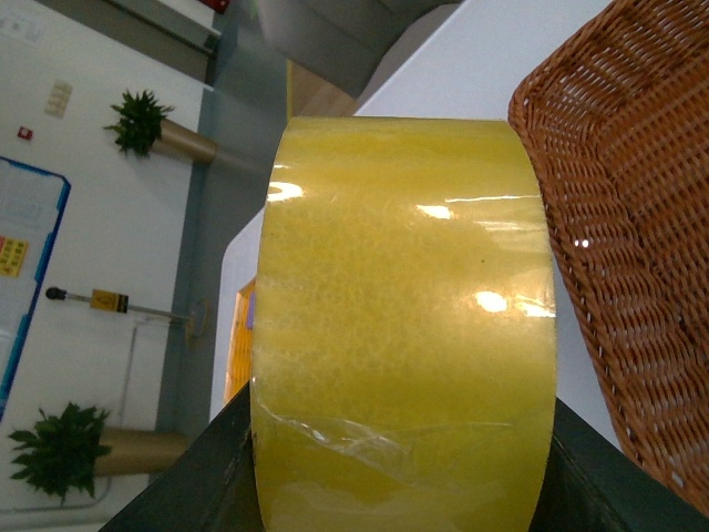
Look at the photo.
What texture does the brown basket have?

Woven, like wicker

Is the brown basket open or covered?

The brown basket is open at the top.

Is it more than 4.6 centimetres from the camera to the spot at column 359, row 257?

Yes

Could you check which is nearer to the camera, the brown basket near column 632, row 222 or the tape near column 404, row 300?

The tape

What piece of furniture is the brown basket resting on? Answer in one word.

Table

